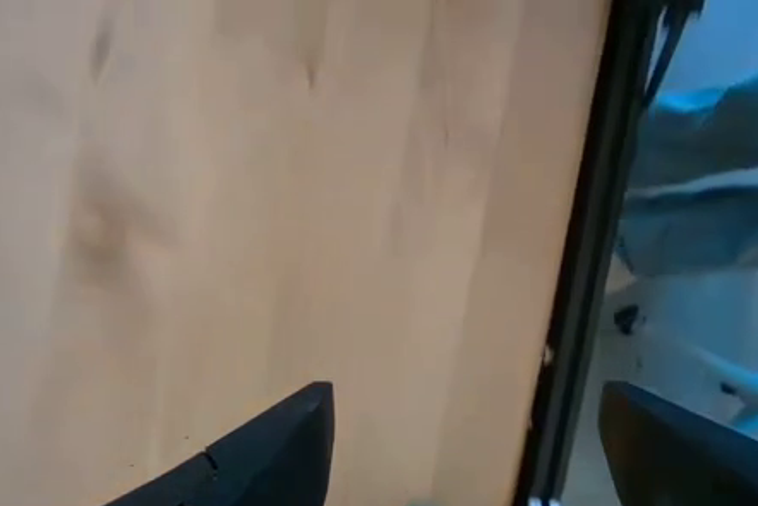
- Is the dark frame rail located at (580, 343) within a radius of 100mm around the gripper fingertips? (Y/N)
= N
